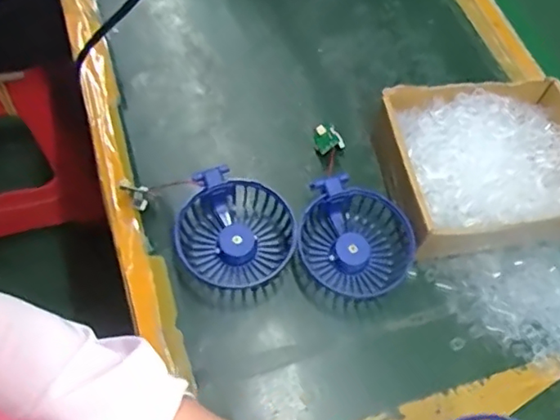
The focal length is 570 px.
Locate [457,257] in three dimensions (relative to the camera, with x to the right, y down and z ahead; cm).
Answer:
(14.5, 3.9, 45.7)

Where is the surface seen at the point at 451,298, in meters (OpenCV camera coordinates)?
(0.136, 0.070, 0.444)

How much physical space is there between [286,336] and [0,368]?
19.0 centimetres

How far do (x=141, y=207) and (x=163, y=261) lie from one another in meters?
0.052

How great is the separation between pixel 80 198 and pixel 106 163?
67.1 cm

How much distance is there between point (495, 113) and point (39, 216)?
0.921 meters

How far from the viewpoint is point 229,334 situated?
42.4 centimetres

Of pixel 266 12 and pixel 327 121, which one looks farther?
pixel 266 12

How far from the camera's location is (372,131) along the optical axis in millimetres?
511

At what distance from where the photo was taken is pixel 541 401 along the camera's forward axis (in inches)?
16.24

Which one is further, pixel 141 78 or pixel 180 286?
pixel 141 78

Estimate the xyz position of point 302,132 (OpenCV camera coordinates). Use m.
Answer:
(0.020, -0.069, 0.506)

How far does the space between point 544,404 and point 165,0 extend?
506mm

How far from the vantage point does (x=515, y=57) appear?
22.38 inches

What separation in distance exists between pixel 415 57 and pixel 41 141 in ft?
2.246

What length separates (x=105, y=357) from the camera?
1.117ft

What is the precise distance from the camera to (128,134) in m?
0.496

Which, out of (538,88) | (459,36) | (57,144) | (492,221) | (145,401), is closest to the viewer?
(145,401)

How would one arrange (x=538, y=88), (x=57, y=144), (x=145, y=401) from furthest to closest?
(x=57, y=144), (x=538, y=88), (x=145, y=401)

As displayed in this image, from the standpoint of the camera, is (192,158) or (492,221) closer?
(492,221)

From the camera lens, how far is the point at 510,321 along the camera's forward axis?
1.414 feet

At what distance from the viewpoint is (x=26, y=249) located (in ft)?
3.734

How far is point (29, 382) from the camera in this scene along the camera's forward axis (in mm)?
333
